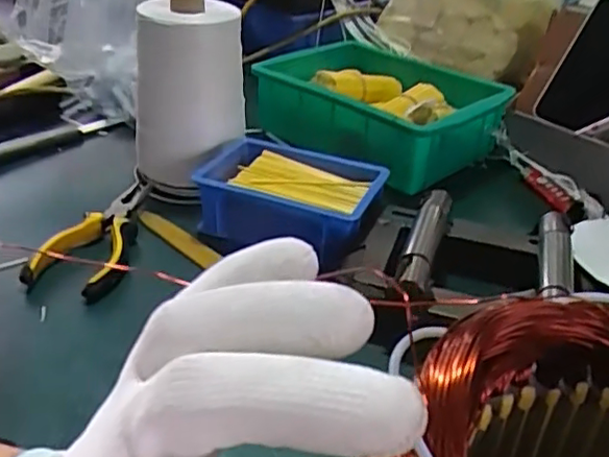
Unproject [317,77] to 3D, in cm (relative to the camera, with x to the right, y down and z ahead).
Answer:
(1.4, -16.4, 70.2)

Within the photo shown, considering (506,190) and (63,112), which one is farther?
(63,112)

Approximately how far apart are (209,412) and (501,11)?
730mm

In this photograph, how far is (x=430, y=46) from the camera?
0.850 meters

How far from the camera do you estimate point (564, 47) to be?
674mm

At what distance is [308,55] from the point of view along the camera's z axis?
729 millimetres

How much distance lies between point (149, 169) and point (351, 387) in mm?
517

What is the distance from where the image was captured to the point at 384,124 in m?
0.600

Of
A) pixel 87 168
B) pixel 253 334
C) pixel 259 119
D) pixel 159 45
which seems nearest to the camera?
pixel 253 334

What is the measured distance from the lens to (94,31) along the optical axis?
2.153 ft

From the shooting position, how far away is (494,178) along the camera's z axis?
677 millimetres

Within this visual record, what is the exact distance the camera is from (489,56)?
0.769m

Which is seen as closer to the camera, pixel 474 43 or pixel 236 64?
pixel 236 64

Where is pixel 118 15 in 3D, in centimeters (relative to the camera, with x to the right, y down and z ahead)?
(-17.9, -20.5, 62.0)

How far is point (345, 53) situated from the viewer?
2.508ft

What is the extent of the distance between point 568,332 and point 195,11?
1.470 ft

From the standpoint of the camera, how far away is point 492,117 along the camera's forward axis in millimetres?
672

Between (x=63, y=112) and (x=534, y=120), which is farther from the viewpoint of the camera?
(x=63, y=112)

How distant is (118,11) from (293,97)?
0.190 m

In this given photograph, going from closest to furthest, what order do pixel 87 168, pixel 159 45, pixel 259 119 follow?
pixel 159 45, pixel 87 168, pixel 259 119

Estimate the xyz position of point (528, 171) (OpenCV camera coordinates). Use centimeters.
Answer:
(22.8, -5.8, 65.9)

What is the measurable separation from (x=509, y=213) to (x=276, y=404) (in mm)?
541

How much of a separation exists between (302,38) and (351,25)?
82 millimetres
